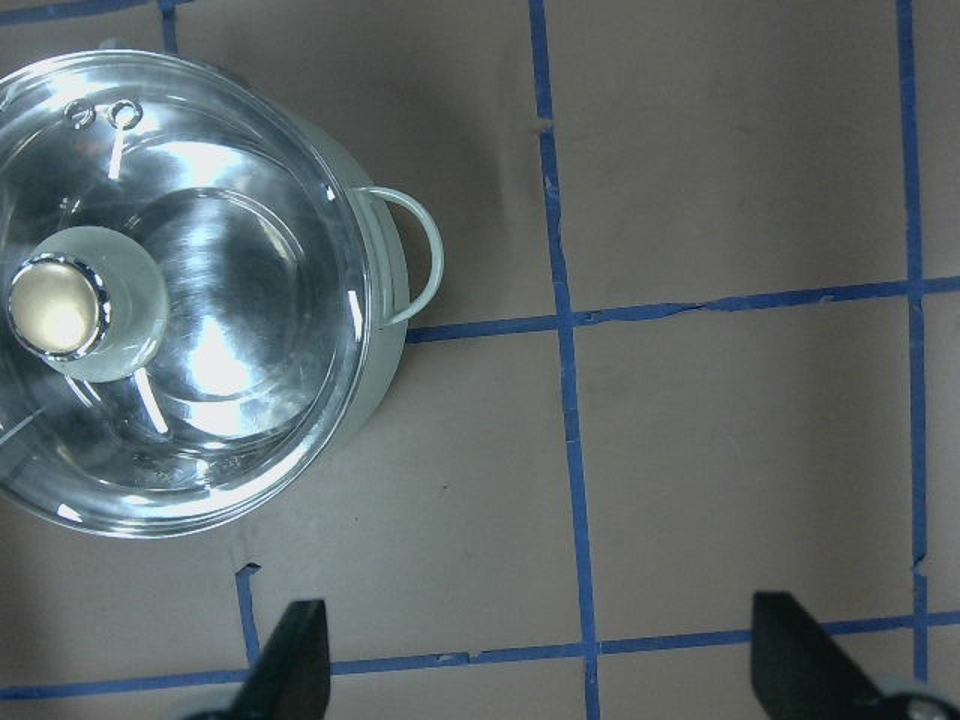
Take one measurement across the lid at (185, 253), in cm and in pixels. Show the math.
Actual span ~ 23.1 cm
Edges: (185, 62), (185, 531)
Span in the image = 531 - 62 = 469 px
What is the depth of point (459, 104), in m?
0.456
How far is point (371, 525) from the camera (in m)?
0.493
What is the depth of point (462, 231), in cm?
46.6
